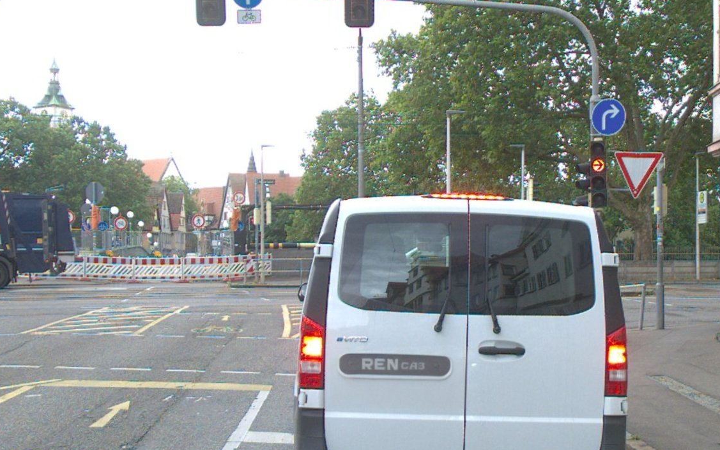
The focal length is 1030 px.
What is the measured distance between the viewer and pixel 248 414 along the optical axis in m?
10.1

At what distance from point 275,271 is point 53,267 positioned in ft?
36.2

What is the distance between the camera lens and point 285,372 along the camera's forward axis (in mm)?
13500

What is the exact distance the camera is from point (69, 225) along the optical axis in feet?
134

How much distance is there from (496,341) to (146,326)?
50.3 feet

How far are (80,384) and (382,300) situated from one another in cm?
740

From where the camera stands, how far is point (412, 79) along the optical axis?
50817mm

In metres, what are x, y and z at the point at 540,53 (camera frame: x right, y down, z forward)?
(7.39, -6.70, 42.30)

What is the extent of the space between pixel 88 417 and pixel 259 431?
171cm

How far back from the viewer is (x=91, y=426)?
30.8 ft

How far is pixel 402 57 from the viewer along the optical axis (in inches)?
1821

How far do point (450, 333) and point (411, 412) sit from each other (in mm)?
448

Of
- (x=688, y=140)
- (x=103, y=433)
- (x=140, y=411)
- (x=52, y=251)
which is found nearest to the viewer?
(x=103, y=433)

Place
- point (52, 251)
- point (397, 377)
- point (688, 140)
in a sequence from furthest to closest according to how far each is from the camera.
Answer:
point (688, 140) > point (52, 251) > point (397, 377)

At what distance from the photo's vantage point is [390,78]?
149 ft

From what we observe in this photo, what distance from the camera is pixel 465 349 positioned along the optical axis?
540 cm

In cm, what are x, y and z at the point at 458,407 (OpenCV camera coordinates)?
(52, 92, 539)

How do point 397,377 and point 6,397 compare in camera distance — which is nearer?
point 397,377

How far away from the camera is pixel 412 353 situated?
541cm

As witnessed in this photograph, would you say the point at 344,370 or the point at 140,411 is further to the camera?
the point at 140,411

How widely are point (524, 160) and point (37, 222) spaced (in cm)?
2221

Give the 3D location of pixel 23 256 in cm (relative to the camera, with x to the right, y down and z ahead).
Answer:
(-1277, 114, 3990)

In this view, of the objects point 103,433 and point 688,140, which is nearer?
point 103,433
